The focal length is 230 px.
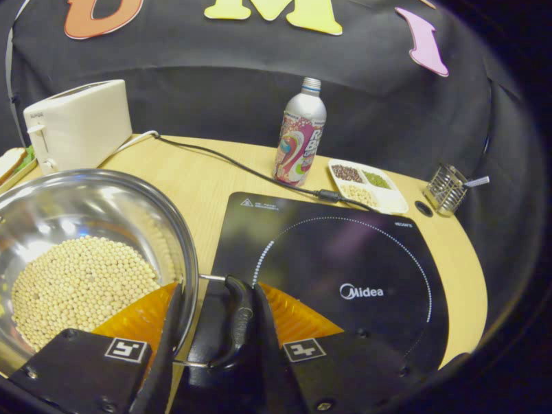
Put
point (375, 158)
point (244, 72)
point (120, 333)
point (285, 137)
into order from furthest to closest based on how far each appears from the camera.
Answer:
point (375, 158) > point (244, 72) > point (285, 137) > point (120, 333)

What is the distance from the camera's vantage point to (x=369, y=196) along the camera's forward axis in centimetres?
38.9

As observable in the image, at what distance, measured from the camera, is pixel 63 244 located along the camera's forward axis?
0.522 ft

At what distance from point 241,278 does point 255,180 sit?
0.23 metres

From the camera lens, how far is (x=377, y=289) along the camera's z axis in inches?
7.38

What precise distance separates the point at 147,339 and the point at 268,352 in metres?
0.05

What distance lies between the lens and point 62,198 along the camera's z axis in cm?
15.9

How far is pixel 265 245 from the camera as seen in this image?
0.20m

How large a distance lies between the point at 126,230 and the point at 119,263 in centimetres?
4.1

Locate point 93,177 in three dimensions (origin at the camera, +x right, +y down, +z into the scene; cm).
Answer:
(-18.9, -3.6, 17.2)

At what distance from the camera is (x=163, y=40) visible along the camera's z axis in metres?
0.35

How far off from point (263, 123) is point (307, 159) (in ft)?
0.93

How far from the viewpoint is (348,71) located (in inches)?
18.52

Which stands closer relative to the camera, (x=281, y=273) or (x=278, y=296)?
(x=278, y=296)

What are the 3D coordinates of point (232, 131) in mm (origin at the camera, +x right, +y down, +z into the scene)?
(-111, -237, 569)

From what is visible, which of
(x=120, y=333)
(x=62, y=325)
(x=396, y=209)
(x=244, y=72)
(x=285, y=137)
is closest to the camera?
(x=120, y=333)

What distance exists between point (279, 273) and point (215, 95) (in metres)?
0.53

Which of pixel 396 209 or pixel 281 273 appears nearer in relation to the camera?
pixel 281 273

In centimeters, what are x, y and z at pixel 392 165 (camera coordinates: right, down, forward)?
(41.1, -14.9, 67.0)

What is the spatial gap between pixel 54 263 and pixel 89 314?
0.293 ft

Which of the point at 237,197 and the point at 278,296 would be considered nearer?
the point at 278,296

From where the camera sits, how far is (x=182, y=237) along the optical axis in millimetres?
155

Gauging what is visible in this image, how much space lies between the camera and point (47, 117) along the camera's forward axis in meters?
0.15
